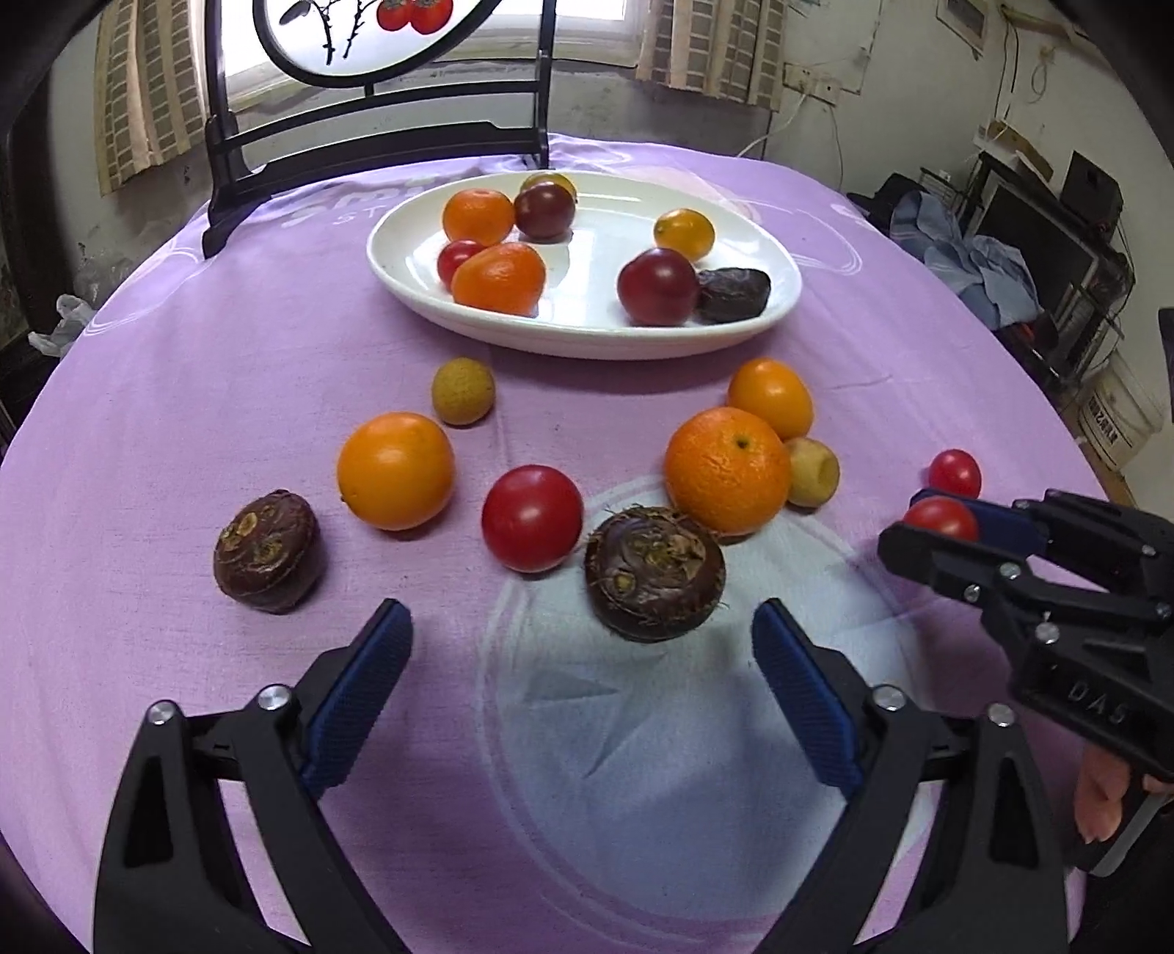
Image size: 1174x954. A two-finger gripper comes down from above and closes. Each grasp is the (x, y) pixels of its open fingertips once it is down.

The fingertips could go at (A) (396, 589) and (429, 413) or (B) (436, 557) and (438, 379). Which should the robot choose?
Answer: A

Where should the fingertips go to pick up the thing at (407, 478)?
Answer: [[321, 524], [485, 458]]

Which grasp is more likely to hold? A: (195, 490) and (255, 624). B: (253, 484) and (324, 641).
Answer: B

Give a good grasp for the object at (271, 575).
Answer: [[251, 486], [308, 649]]

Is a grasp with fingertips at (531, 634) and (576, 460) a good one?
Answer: Yes

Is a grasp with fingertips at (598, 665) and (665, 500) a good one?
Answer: Yes

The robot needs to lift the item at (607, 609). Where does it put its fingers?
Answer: [[465, 520], [734, 600]]

